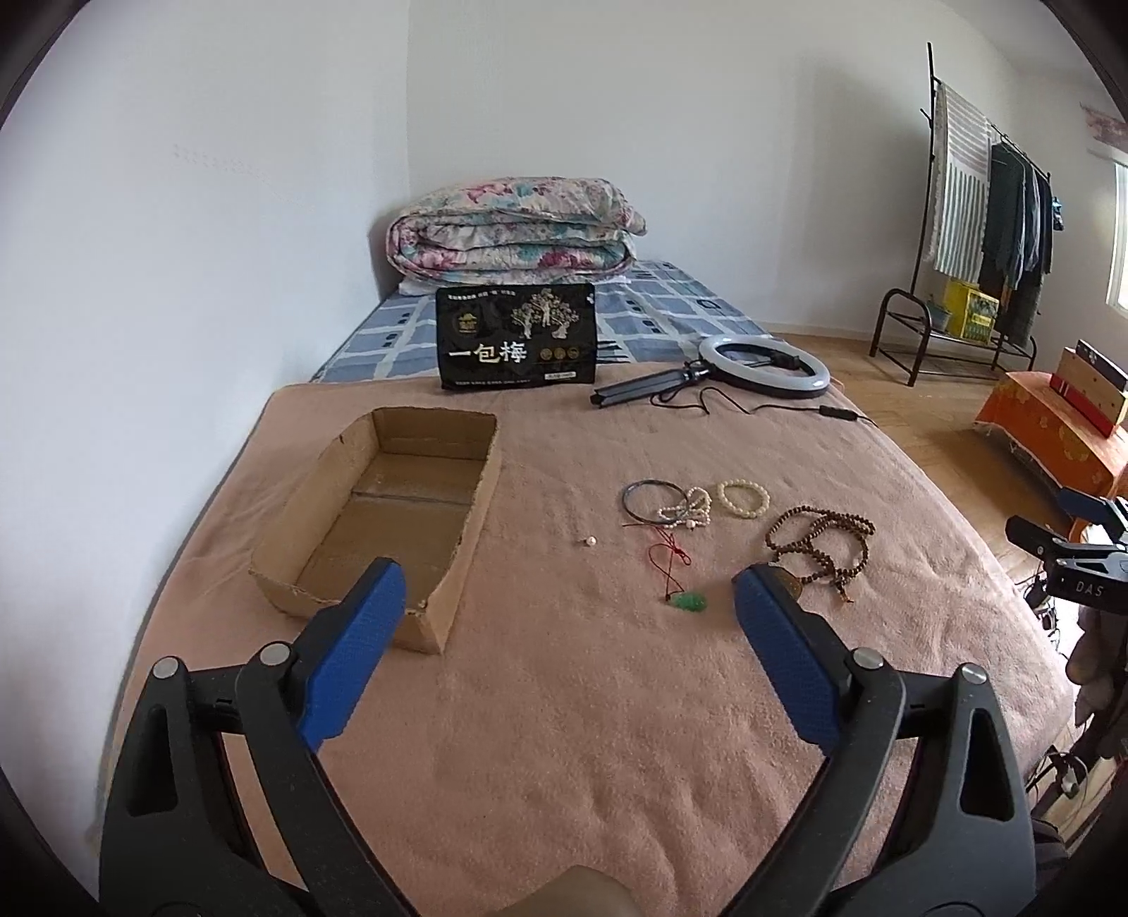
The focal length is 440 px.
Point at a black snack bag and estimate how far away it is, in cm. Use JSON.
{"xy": [519, 345], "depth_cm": 62.0}
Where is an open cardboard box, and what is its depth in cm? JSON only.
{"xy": [395, 523], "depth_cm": 40.3}
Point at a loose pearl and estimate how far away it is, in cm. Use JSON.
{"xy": [587, 541], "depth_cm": 39.3}
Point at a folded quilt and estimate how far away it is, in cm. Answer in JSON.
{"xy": [512, 228], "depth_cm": 111.6}
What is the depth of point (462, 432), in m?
0.478
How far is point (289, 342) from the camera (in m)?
0.655
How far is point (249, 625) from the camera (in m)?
0.286
